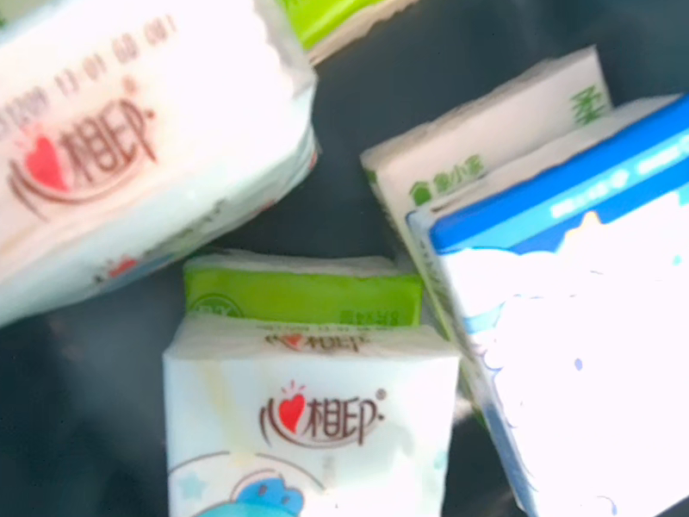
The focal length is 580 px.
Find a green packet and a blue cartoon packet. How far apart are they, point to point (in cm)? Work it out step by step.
Green packet: pixel (362, 293), depth: about 12.8 cm
Blue cartoon packet: pixel (304, 412), depth: about 10.8 cm
Offset in the image plane: about 2.3 cm
Depth offset = 12.8 - 10.8 = 2.0 cm
Straight-line distance = sqrt(offset in the image plane^2 + depth offset^2) = sqrt(2.3^2 + 2.0^2) = 3.0 cm
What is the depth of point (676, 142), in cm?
10.7
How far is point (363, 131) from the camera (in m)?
0.146
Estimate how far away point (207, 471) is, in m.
0.107
